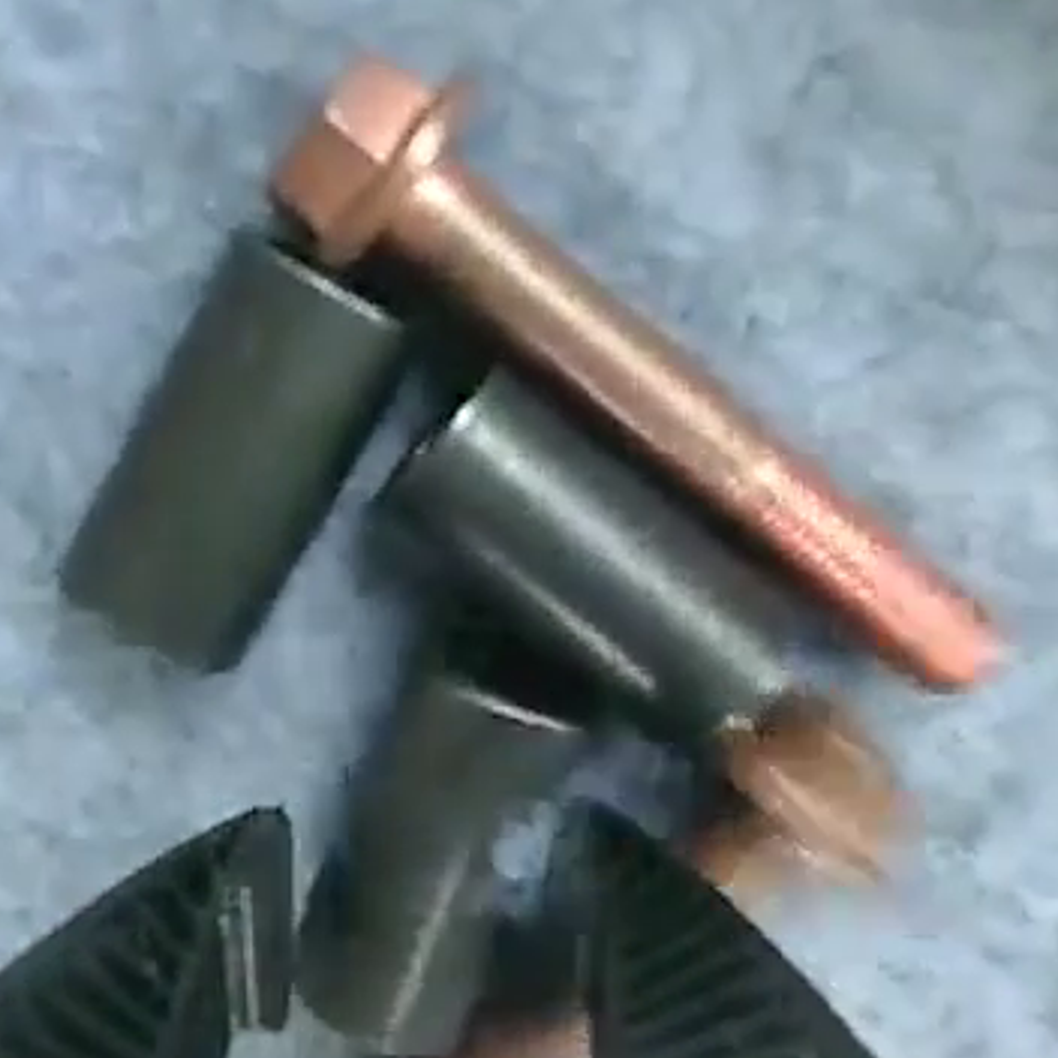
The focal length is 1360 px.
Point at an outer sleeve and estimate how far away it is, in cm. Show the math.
Location: (229, 449)
Edge pixels: (135, 645), (331, 280)
Apparent span = sqrt((331 - 135)^2 + (645 - 280)^2) = 414 px
Actual span: about 3.4 cm
Depth = focal length * actual span / apparent span = 1360 * 3.4 / 414 = 11.2 cm
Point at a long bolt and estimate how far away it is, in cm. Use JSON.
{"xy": [641, 374], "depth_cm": 11.1}
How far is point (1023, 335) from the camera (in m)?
0.113
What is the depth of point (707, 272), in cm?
11.3
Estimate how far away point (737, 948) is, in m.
0.105
